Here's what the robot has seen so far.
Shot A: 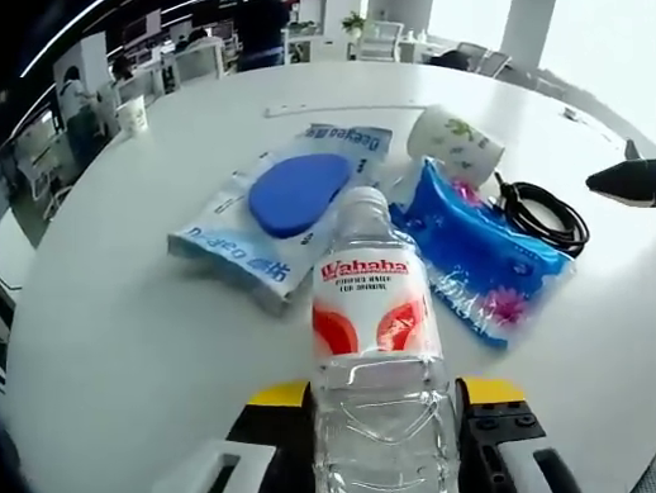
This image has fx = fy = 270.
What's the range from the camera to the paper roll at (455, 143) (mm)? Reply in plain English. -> Relative to the camera, the paper roll at (455, 143) sits at a depth of 212 mm.
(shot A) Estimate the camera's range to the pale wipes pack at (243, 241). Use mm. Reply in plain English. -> By my estimate, the pale wipes pack at (243, 241) is 185 mm from the camera.
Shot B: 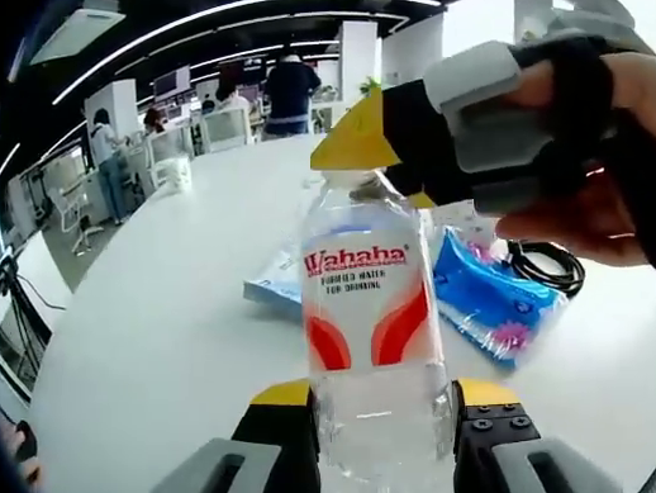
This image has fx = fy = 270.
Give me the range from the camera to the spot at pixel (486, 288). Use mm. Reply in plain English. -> From the viewpoint of this photo, the spot at pixel (486, 288) is 199 mm away.
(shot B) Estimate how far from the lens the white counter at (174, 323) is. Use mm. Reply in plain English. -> The camera sees the white counter at (174, 323) at a depth of 236 mm.
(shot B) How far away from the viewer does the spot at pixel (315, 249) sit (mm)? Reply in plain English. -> The picture puts the spot at pixel (315, 249) at a depth of 99 mm.
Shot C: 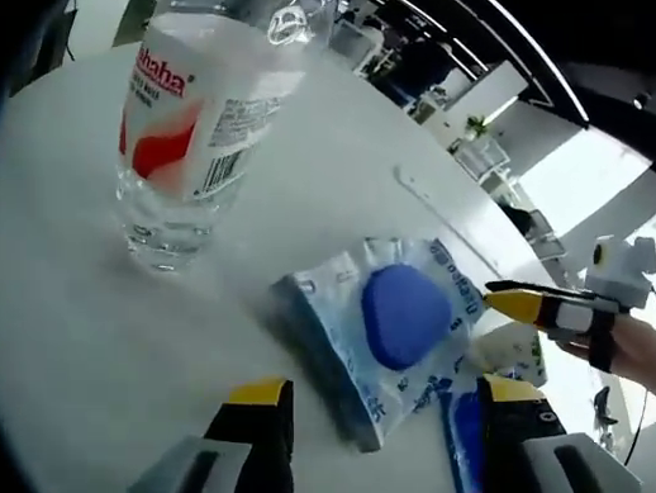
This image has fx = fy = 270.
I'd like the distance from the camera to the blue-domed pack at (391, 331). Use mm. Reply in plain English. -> Looking through the camera, the blue-domed pack at (391, 331) is about 170 mm away.
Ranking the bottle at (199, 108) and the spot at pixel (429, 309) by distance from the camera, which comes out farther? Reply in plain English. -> Of the two, the bottle at (199, 108) and the spot at pixel (429, 309), the farther is the spot at pixel (429, 309).
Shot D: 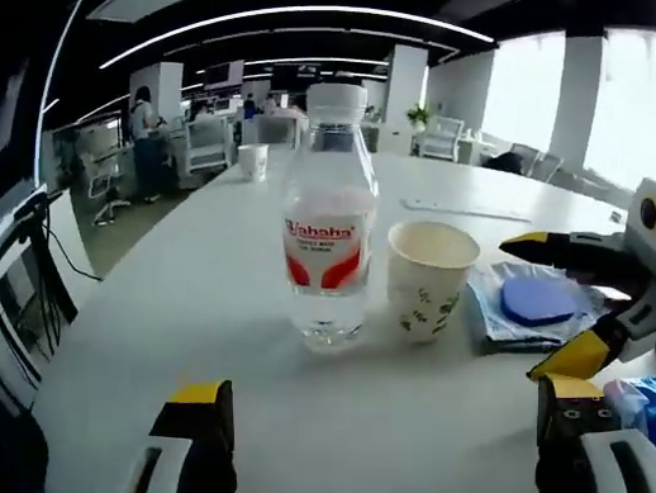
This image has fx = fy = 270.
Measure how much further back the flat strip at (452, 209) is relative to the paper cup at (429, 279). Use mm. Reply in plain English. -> Seen from the camera, the flat strip at (452, 209) lies further off than the paper cup at (429, 279) by about 313 mm.
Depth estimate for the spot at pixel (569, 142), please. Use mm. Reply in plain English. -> The camera is separated from the spot at pixel (569, 142) by 1853 mm.
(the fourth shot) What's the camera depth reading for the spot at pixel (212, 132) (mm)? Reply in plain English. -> From the lens, the spot at pixel (212, 132) is about 2421 mm away.
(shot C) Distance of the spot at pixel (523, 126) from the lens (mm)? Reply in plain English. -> From where the picture was taken, the spot at pixel (523, 126) is about 3912 mm away.
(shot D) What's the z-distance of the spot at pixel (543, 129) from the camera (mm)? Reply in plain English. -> Measured from the camera, the spot at pixel (543, 129) is 2268 mm away.
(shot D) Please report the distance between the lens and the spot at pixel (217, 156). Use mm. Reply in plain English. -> The camera is separated from the spot at pixel (217, 156) by 2530 mm.
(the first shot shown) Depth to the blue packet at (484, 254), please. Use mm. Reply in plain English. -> The blue packet at (484, 254) lies at roughly 153 mm from the camera.
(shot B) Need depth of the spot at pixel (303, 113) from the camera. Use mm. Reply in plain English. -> Along the camera's viewing axis, the spot at pixel (303, 113) is 2387 mm out.
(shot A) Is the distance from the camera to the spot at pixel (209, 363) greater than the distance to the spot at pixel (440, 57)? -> Nope
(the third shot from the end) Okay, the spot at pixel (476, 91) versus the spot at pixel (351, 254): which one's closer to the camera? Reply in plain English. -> Out of the spot at pixel (476, 91) and the spot at pixel (351, 254), closest to the camera is the spot at pixel (476, 91).
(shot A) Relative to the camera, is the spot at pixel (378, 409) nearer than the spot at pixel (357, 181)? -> Yep
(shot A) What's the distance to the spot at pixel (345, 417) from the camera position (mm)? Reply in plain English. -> The estimated depth of the spot at pixel (345, 417) from the camera is 78 mm.
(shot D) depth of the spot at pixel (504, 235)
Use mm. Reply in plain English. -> The camera is separated from the spot at pixel (504, 235) by 388 mm.
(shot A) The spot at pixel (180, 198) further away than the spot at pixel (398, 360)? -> Yep
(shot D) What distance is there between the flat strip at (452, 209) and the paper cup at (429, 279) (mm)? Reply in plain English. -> The flat strip at (452, 209) and the paper cup at (429, 279) are 370 mm apart.
